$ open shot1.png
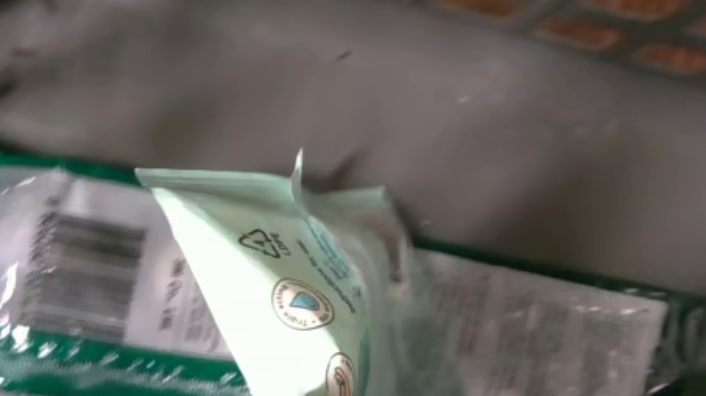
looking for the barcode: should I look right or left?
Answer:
left
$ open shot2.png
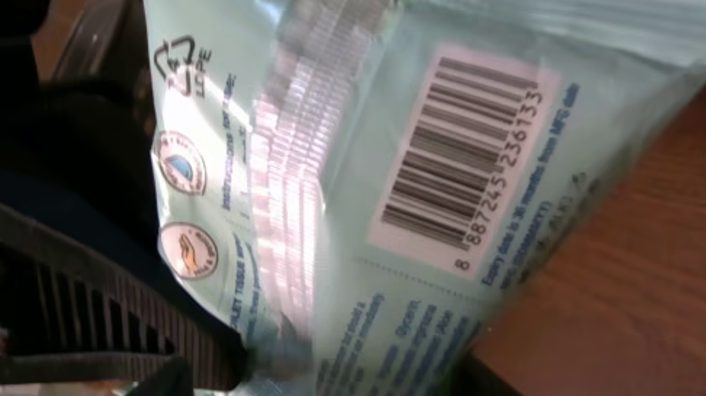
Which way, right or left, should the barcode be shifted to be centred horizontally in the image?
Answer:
left
